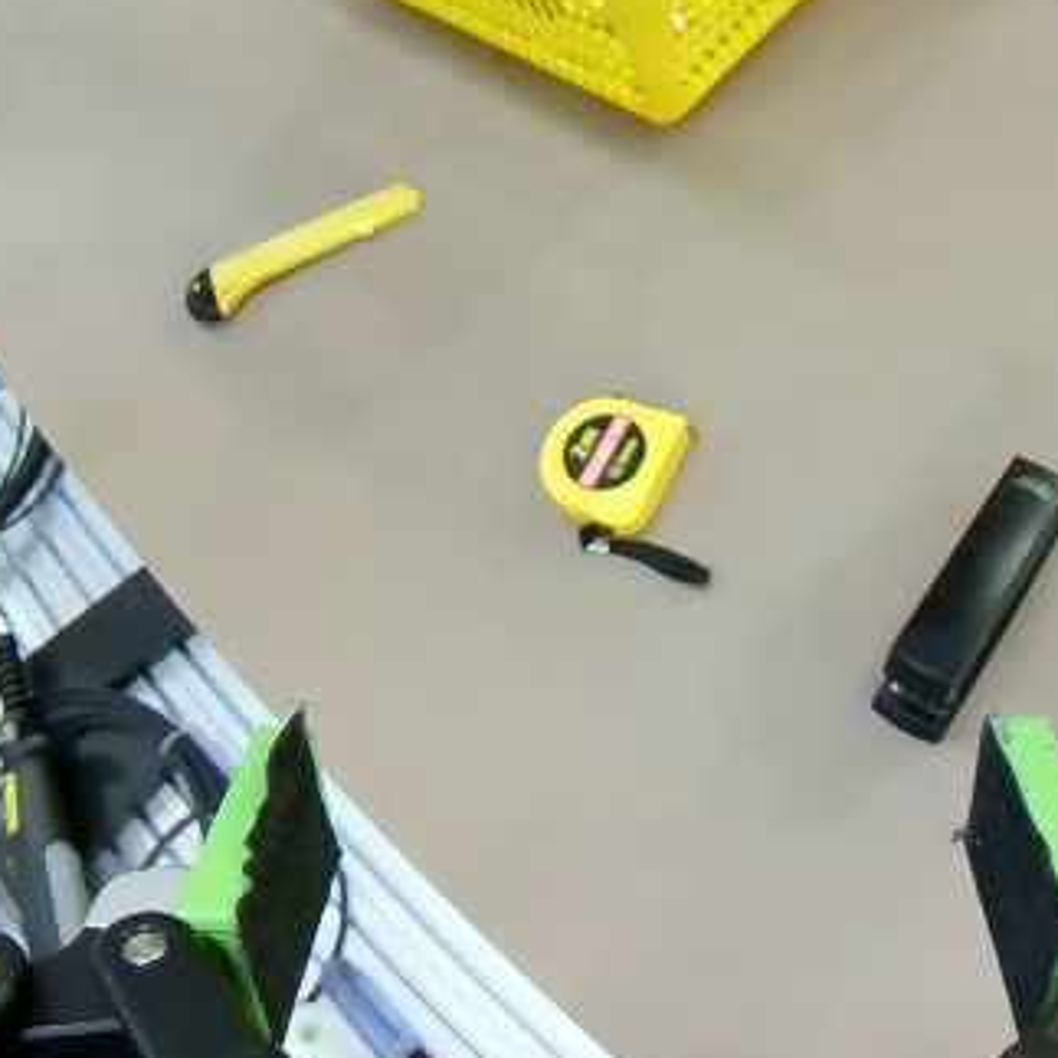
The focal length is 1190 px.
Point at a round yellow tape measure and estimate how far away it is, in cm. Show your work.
Pixel: (610, 453)
Opposite edges: (608, 397), (630, 559)
Apparent size = sqrt((630 - 608)^2 + (559 - 397)^2) = 163 px
True size: about 7.5 cm
Distance = focal length * true size / apparent size = 1190 * 7.5 / 163 = 54.8 cm
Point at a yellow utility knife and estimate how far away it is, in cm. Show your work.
Pixel: (230, 280)
Opposite edges: (188, 310), (404, 186)
Apparent size = sqrt((404 - 188)^2 + (310 - 186)^2) = 249 px
True size: about 14.1 cm
Distance = focal length * true size / apparent size = 1190 * 14.1 / 249 = 67.4 cm
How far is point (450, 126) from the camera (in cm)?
68.7
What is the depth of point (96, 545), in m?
0.764
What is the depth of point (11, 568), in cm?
76.9
